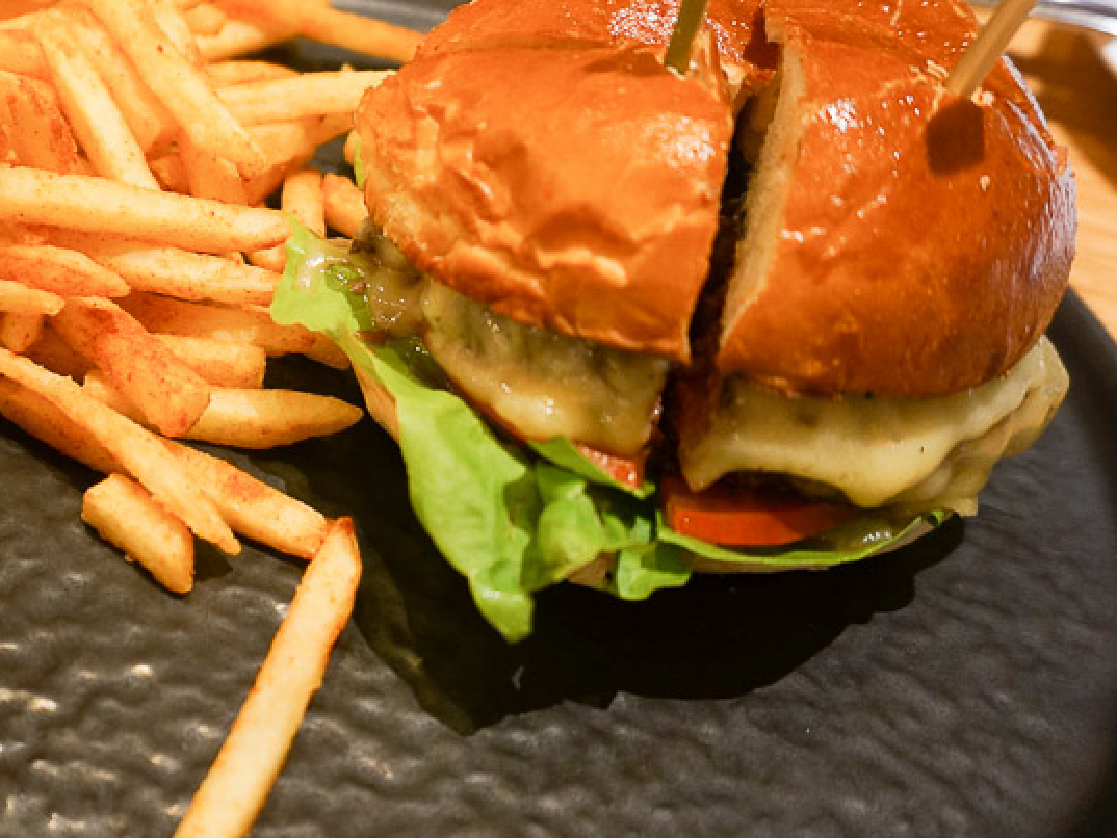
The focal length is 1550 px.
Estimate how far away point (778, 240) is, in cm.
21.3
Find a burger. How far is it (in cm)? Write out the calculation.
Pixel: (693, 273)
Edges: (281, 317), (1074, 211)
Apparent size = √((1074 − 281)² + (317 − 211)²) = 800 px
Real size ≈ 11.6 cm
Distance = focal length × real size ÷ apparent size = 1550 × 11.6 ÷ 800 = 22.5 cm
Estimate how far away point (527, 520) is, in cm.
22.9
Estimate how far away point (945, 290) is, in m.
0.214
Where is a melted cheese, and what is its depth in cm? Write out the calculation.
Pixel: (882, 435)
Edges: (683, 456), (1049, 419)
Apparent size = √((1049 − 683)² + (456 − 419)²) = 368 px
Real size ≈ 5.3 cm
Distance = focal length × real size ÷ apparent size = 1550 × 5.3 ÷ 368 = 22.3 cm
